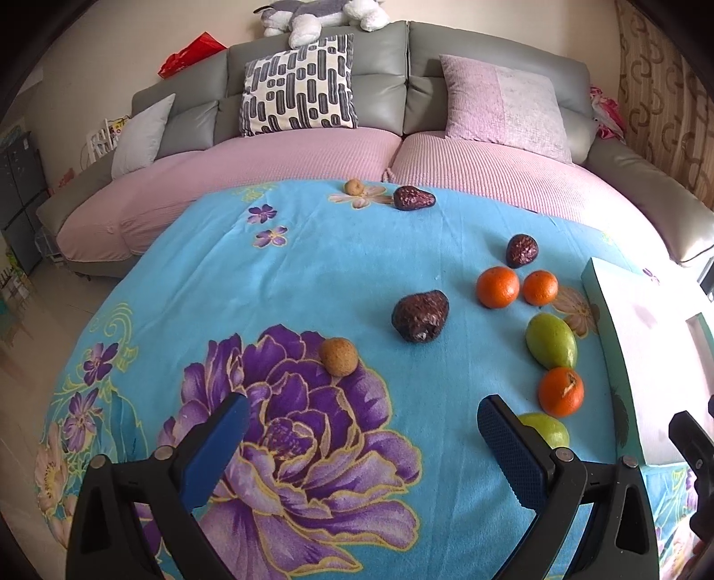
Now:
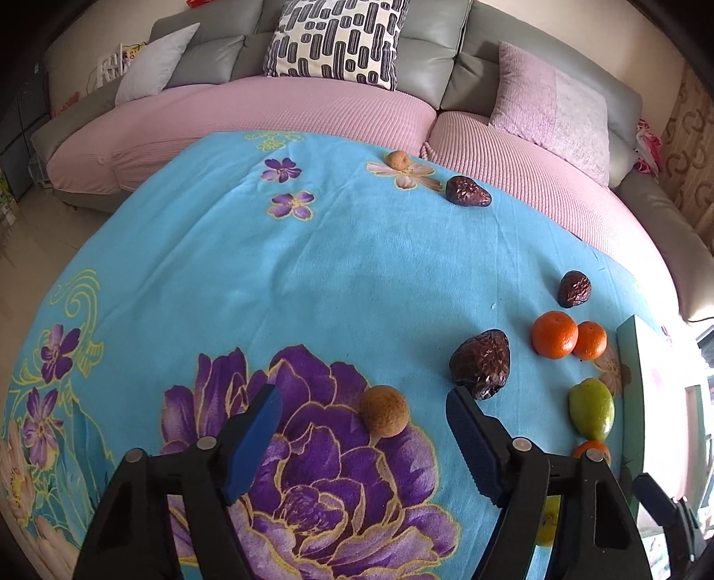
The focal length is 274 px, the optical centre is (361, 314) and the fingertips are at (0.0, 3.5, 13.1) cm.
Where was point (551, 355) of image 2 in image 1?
[496, 304]
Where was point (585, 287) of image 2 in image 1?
[528, 244]
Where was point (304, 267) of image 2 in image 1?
[282, 276]
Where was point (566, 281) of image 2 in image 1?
[510, 244]
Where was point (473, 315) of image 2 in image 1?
[418, 286]
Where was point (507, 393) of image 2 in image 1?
[453, 338]
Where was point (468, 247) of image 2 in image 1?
[413, 238]
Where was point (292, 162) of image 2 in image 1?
[270, 206]
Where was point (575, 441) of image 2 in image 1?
[542, 375]
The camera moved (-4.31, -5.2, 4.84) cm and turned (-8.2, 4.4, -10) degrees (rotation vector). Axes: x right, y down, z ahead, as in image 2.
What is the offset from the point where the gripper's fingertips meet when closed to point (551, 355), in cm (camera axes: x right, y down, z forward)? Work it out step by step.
Same point in image 1: (496, 304)
Lens distortion: too large to triangulate
Estimated depth ≈ 16.8 cm
Right of the camera ≈ 14.2 cm
Down from the camera ≈ 3.1 cm
From the fingertips = (right, down, depth) − fingertips = (14.2, 3.1, 16.8) − (0.0, 3.5, 13.1) = (14.2, -0.4, 3.7) cm
Between the fingers? no
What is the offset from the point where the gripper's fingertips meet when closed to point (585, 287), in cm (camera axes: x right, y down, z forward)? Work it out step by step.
Same point in image 1: (528, 244)
Lens distortion: too large to triangulate
Estimated depth ≈ 19.8 cm
Right of the camera ≈ 21.5 cm
Down from the camera ≈ -2.6 cm
From the fingertips = (right, down, depth) − fingertips = (21.5, -2.6, 19.8) − (0.0, 3.5, 13.1) = (21.5, -6.1, 6.7) cm
Between the fingers? no
